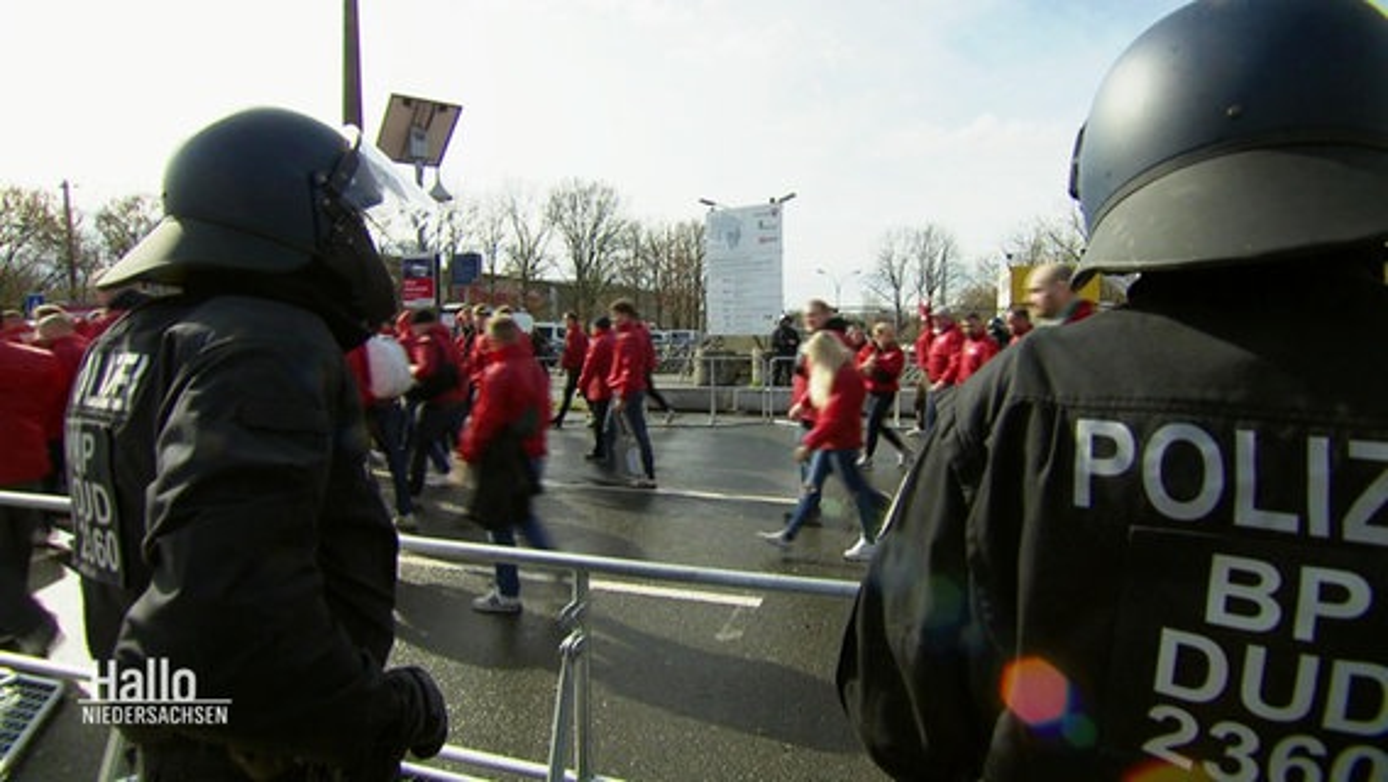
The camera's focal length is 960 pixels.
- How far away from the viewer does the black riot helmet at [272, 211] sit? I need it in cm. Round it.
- ~130 cm.
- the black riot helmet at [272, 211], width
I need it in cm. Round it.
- ~24 cm.
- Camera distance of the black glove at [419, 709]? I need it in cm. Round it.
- ~127 cm.
